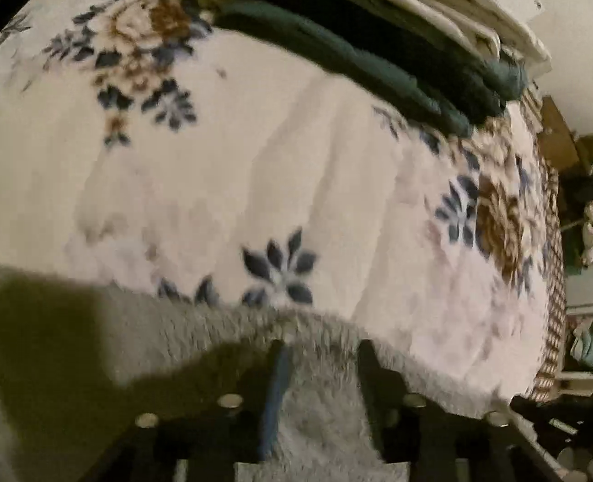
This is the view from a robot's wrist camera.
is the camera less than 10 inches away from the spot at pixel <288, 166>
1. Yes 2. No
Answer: 1.
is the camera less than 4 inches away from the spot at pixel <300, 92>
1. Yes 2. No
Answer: 2.
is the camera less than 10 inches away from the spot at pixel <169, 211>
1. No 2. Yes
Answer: 2.
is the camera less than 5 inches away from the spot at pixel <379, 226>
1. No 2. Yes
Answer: 1.
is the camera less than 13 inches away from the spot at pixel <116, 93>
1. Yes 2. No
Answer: 1.
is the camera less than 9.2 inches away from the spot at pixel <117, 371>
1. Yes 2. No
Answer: 1.
